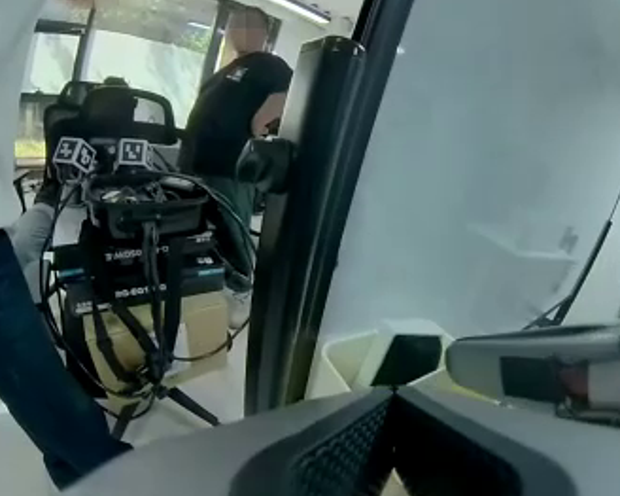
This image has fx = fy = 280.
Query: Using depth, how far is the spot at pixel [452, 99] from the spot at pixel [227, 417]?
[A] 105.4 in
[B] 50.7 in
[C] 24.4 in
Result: [B] 50.7 in
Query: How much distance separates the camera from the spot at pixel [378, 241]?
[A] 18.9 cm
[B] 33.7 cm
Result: [A] 18.9 cm
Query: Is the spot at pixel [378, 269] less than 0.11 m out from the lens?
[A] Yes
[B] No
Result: [B] No
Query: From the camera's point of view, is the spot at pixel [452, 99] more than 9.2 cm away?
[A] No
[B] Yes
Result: [B] Yes
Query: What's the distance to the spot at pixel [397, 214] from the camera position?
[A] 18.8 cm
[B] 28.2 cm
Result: [A] 18.8 cm
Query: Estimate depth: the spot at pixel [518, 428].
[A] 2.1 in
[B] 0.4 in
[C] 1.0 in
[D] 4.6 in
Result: [A] 2.1 in
